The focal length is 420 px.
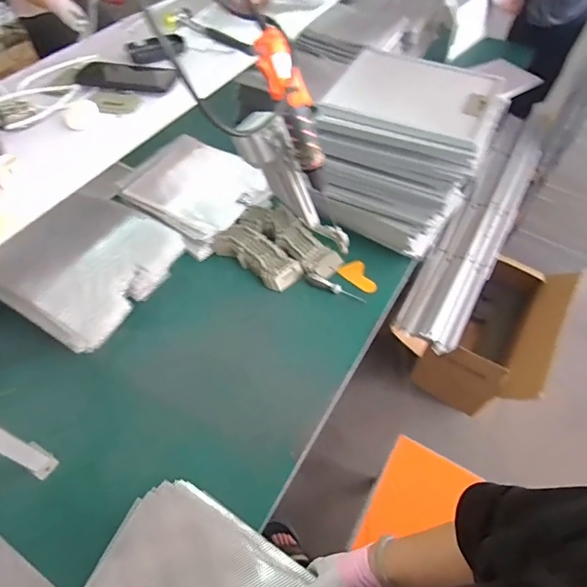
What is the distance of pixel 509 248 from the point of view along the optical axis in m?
2.080

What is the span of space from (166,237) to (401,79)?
643 millimetres

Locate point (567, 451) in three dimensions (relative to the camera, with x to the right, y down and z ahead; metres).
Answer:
(0.916, 0.529, 1.390)

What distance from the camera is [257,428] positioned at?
1096 millimetres

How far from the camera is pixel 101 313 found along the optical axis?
0.803m

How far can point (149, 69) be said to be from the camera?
74.3 cm

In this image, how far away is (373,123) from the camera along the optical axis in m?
0.884

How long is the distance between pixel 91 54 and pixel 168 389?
753 millimetres

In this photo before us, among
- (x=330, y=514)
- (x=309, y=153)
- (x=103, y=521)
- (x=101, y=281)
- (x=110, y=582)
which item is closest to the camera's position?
(x=309, y=153)

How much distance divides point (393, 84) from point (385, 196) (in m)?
0.261

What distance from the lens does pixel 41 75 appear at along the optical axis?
0.729 meters

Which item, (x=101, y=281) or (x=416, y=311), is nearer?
(x=101, y=281)

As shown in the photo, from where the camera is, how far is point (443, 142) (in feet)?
2.719

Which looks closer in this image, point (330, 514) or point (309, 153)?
point (309, 153)

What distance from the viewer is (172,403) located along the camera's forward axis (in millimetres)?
1066

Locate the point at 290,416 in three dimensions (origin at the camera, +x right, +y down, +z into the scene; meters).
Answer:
(-0.007, 0.328, 1.101)

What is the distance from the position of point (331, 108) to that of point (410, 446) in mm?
825

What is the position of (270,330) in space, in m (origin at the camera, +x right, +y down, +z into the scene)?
(-0.062, 0.099, 1.118)

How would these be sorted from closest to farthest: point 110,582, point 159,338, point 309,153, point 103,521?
point 309,153 < point 110,582 < point 103,521 < point 159,338

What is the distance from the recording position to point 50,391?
932mm

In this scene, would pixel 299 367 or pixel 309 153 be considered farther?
pixel 299 367

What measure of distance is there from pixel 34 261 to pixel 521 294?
148.3 cm

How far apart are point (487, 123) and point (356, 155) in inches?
10.69
